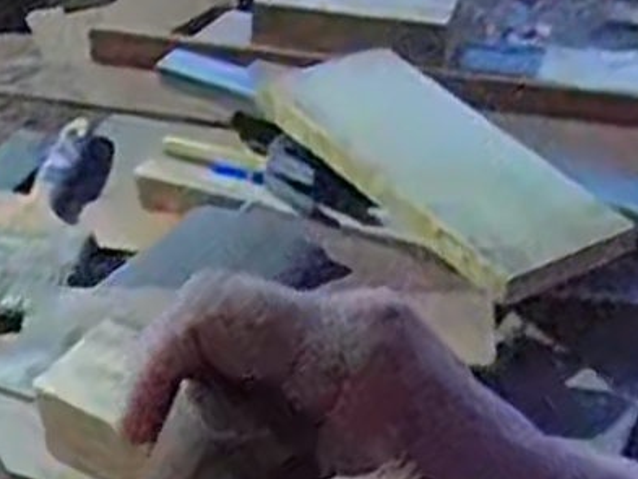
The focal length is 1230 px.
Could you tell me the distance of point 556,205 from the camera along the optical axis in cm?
77.3

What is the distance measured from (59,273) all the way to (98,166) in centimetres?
15.3

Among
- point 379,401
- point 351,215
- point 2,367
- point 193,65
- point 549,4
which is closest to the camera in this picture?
point 379,401

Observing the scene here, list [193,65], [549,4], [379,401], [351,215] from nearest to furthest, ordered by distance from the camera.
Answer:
[379,401] < [351,215] < [193,65] < [549,4]

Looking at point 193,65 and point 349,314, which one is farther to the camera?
point 193,65

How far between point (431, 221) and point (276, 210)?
0.11m

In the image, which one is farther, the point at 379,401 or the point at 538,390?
the point at 538,390

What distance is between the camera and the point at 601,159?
3.082ft

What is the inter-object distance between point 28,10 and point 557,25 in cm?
114.4

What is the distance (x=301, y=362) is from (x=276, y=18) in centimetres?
71.8

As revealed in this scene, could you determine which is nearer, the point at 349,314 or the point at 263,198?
the point at 349,314

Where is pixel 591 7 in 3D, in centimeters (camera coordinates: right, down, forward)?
(57.5, -48.8, 265.9)

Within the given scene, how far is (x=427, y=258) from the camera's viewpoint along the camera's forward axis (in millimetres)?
739

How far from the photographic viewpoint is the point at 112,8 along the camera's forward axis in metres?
2.75

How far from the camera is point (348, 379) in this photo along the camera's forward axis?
10.51 inches

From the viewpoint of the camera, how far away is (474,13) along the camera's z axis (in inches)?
110.99

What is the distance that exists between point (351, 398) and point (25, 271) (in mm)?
527

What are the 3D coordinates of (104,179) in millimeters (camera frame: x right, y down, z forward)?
(-154, -43, 879)

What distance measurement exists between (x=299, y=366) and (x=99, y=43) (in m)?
0.78

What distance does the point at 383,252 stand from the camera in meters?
0.75

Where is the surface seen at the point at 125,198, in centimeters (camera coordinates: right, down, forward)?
(-13.5, -2.8, 85.6)

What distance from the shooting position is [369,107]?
33.66 inches

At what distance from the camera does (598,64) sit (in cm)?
91.0
